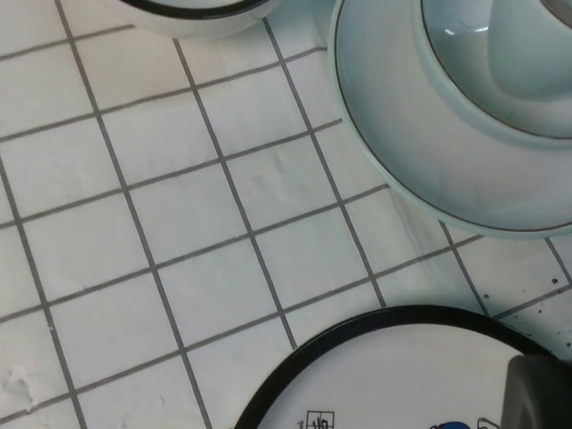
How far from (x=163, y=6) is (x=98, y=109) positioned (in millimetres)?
65

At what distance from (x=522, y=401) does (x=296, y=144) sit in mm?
232

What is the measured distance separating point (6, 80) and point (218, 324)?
5.94 inches

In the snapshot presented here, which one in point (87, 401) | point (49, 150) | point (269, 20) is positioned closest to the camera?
point (87, 401)

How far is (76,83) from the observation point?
312 millimetres

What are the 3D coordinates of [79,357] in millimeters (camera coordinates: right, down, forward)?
(-88, 61, 276)

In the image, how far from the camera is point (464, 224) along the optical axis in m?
0.301

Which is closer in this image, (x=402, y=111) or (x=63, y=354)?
(x=63, y=354)

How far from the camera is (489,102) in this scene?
32.5 centimetres

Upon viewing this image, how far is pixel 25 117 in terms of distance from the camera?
303mm

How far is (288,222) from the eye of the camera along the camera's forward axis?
0.307 meters

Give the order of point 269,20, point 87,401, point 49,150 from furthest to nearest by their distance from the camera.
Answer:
point 269,20
point 49,150
point 87,401

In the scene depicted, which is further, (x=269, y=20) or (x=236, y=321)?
(x=269, y=20)

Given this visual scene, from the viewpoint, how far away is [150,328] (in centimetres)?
28.4

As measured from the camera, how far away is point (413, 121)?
322 millimetres

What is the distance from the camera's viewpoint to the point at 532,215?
0.316m

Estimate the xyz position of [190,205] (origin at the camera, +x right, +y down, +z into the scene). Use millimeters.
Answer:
(-45, -4, 303)

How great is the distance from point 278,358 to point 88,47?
0.175 m

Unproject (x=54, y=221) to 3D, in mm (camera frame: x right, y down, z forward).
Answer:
(-103, 3, 292)

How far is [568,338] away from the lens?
31.0cm

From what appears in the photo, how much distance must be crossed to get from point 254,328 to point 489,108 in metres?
0.162

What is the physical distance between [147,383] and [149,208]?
79 mm

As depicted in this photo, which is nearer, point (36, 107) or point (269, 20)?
point (36, 107)
